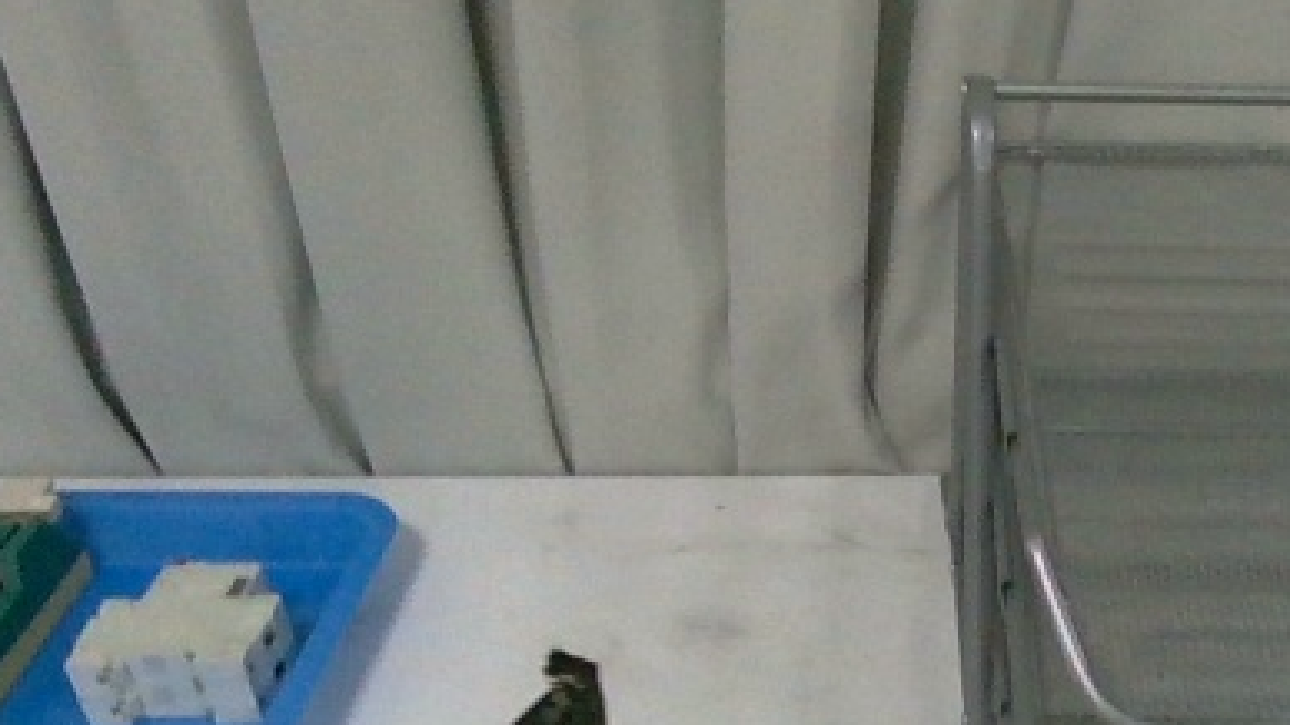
width across the white terminal block @ (191,650) (millimeters) = 83
